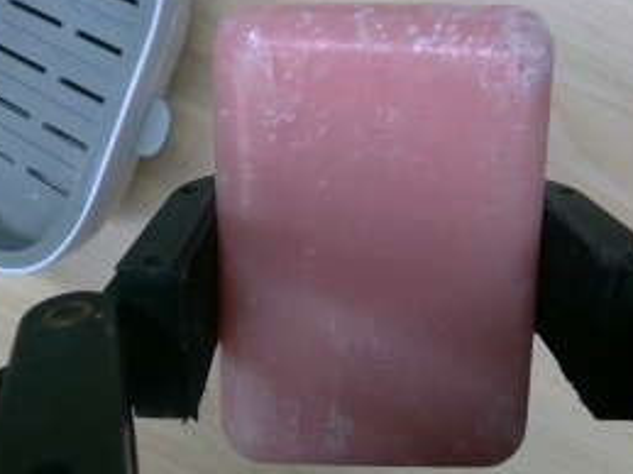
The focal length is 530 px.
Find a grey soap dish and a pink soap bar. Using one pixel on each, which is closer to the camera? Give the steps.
Grey soap dish: pixel (28, 15), depth ≈ 18.0 cm
Pink soap bar: pixel (384, 98), depth ≈ 7.7 cm
Depths: 7.7 < 18.0
Closer to the camera: pink soap bar
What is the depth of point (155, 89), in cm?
16.5
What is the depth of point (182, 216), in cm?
8.4
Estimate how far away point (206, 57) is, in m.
0.209
